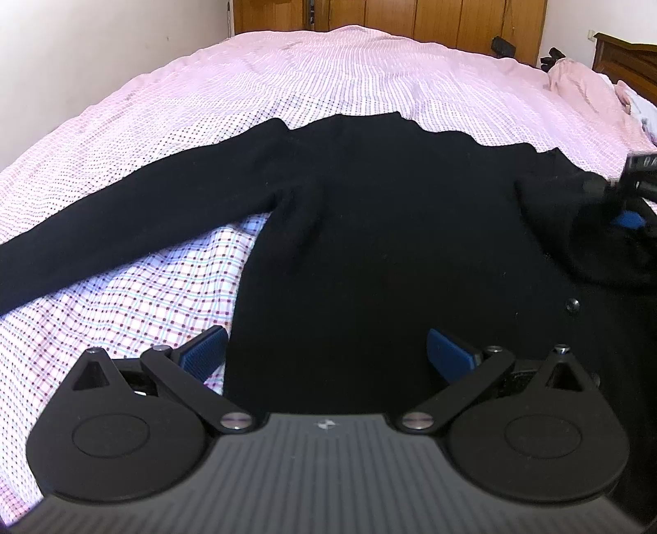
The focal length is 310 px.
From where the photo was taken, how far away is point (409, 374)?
5.70 inches

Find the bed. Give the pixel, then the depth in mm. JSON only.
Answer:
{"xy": [369, 78], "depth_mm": 510}

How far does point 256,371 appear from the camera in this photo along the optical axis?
0.140m

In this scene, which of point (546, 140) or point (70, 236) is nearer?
point (70, 236)

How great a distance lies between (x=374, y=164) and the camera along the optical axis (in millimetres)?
272

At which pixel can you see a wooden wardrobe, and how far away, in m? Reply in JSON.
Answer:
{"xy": [451, 21], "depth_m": 1.960}

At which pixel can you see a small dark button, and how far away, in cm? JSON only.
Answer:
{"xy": [572, 305], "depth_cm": 16.7}

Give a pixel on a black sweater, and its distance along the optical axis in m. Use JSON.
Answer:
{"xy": [390, 229], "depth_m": 0.214}

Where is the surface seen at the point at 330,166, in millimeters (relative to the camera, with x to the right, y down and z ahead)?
(1, -81, 265)

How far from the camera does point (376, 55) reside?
72.8 cm

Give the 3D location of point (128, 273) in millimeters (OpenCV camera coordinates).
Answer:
(-141, 11, 183)

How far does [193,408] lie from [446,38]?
9.988 ft

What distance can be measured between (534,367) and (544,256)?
163mm

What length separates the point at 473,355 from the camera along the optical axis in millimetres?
95

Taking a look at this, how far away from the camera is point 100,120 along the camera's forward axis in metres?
0.404

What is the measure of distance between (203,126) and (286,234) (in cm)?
24.0

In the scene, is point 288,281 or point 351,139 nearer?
point 288,281

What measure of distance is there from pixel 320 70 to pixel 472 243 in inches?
20.73

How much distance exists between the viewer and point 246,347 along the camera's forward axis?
147mm

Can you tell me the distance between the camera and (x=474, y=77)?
63.4 cm

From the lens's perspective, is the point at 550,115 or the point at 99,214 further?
the point at 550,115
